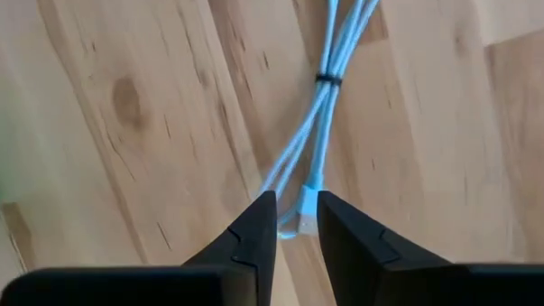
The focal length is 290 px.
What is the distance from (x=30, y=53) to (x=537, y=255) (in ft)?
1.063

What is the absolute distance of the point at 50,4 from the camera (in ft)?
0.566

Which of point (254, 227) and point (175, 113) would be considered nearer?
point (254, 227)

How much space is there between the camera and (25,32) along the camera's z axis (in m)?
0.177

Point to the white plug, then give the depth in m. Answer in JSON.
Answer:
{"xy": [307, 206], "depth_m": 0.165}

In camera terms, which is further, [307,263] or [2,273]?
[2,273]

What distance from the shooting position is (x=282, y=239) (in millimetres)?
180

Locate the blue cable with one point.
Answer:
(326, 106)

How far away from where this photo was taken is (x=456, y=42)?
0.152 metres

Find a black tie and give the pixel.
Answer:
(329, 78)

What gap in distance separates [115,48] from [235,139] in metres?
0.090

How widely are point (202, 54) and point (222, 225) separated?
10.3cm

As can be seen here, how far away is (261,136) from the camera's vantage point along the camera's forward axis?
17.1 cm

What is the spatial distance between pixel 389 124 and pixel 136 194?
0.159 metres

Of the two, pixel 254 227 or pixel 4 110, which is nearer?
pixel 254 227

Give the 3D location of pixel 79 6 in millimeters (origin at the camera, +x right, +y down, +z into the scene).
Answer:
(-114, -86, 171)

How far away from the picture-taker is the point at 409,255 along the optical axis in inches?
2.38

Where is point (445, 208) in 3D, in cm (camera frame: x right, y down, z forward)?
(9.9, 3.2, 16.7)

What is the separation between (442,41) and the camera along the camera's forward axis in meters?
0.153

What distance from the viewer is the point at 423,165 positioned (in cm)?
16.4
